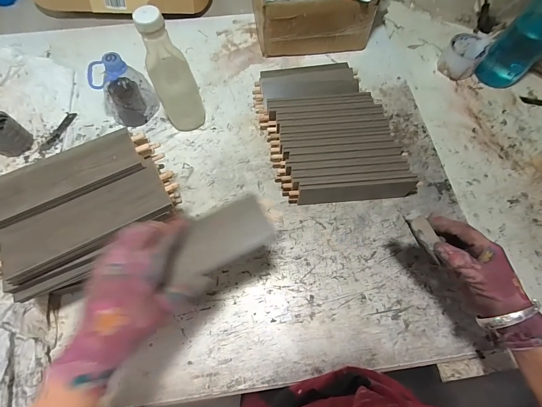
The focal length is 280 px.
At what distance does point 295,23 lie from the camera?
60.7cm

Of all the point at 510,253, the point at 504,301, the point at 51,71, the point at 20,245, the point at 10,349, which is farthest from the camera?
the point at 51,71

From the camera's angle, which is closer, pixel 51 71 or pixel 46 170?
pixel 46 170

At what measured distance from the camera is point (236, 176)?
55.6cm

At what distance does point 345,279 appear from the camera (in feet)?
1.556

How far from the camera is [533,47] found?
2.032 ft

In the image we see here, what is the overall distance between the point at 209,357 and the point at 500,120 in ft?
2.572

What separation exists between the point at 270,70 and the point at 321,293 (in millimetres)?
509

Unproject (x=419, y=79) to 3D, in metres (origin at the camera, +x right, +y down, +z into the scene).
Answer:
(0.367, -0.305, 0.696)

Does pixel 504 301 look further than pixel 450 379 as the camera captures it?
No

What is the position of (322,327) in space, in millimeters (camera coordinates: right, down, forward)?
(81, 194, 443)

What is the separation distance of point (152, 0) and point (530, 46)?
2.904 feet

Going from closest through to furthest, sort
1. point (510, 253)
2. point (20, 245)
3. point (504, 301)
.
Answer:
point (504, 301), point (20, 245), point (510, 253)

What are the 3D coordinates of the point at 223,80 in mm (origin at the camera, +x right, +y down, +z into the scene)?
(-110, -285, 654)

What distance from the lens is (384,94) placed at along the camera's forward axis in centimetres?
65.1

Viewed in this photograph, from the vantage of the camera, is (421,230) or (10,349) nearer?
(421,230)

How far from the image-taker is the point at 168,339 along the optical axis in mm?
438

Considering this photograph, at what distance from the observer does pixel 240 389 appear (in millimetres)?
412

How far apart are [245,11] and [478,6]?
25.27 inches

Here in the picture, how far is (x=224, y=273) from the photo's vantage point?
1.576ft

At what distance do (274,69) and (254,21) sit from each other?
171mm

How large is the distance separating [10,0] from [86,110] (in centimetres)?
45.8

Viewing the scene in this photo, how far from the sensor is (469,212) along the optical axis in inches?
21.07
